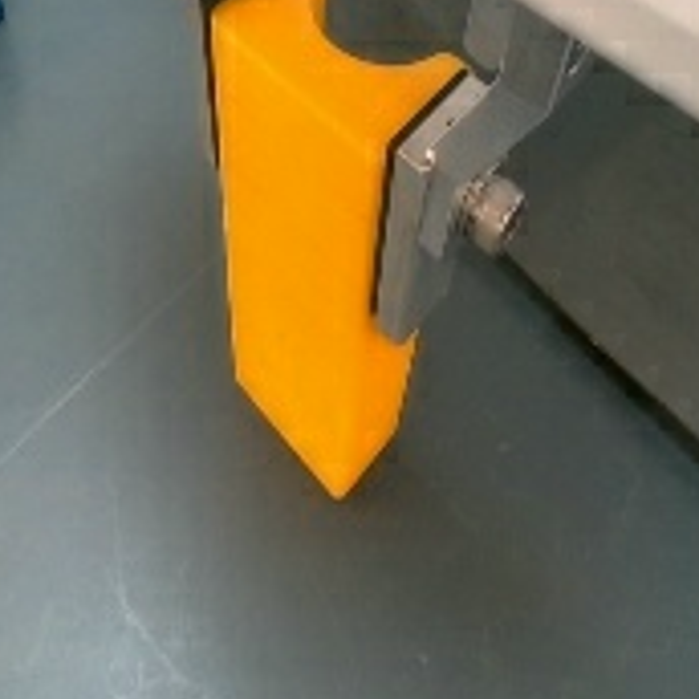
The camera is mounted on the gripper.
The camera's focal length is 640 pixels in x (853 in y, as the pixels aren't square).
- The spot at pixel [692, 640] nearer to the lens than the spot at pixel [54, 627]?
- no
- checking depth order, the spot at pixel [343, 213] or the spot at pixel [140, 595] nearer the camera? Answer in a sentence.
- The closer one is the spot at pixel [343, 213].
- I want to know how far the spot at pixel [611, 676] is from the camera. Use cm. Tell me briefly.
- About 18.4 cm from the camera.
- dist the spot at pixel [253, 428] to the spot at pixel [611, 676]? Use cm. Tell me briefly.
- Around 11.5 cm, point to point.
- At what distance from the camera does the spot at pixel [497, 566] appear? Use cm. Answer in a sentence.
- That's 19.3 cm.
